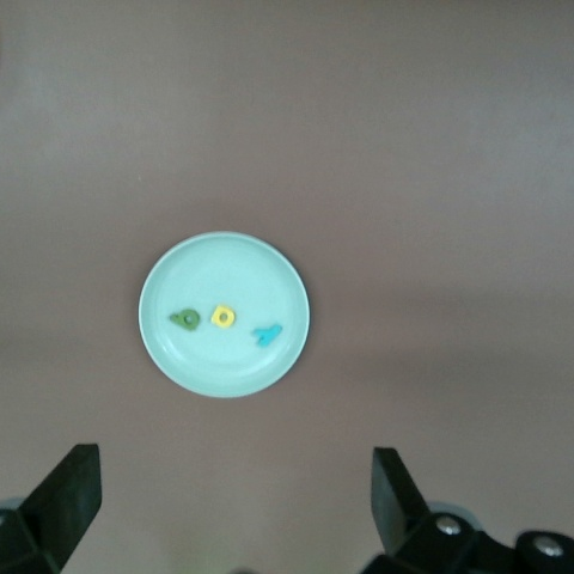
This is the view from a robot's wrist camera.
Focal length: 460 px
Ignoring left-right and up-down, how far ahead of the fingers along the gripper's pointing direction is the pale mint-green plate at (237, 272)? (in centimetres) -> 38.9
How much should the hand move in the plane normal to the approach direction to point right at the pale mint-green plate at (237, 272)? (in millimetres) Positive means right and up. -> [-25, 35]
